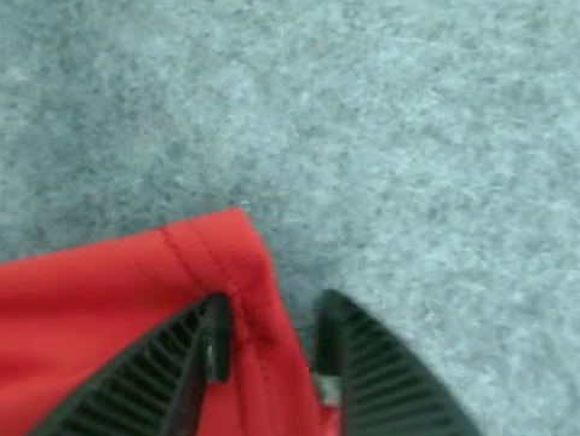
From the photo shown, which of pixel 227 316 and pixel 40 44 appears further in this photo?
pixel 40 44

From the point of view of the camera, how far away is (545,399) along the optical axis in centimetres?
12.8

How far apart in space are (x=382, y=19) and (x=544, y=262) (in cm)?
7.6

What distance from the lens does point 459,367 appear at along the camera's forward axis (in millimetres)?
130

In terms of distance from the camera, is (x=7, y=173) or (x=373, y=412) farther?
(x=7, y=173)

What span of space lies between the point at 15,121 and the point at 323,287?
0.09 metres

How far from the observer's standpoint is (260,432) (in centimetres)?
11.9

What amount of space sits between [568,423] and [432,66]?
9.4 cm

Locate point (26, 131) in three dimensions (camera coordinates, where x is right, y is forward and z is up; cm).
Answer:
(-6.7, 14.1, 2.2)

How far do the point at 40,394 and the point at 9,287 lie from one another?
0.02m

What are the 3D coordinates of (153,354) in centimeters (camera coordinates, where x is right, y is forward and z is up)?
(-2.6, 10.5, -2.6)

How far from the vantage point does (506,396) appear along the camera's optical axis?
128 millimetres

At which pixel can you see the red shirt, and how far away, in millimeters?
(47, 359), 120 millimeters

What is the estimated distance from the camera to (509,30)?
0.481 ft

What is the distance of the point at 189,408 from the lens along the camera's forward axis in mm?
105

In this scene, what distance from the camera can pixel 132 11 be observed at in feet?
0.48

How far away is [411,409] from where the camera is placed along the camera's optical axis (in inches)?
3.56

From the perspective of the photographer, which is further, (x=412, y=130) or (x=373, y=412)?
(x=412, y=130)
